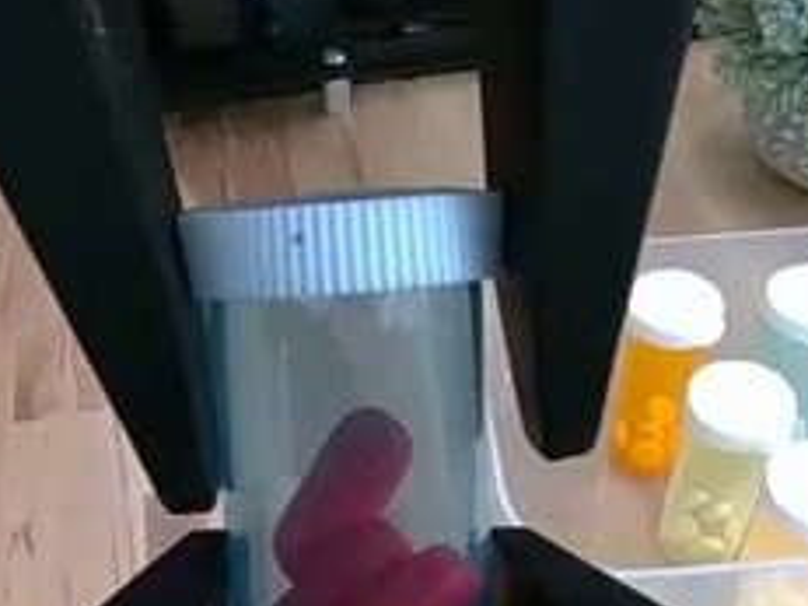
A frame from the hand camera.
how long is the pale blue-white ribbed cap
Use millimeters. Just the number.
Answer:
24
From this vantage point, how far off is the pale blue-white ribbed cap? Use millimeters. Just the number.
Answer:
83
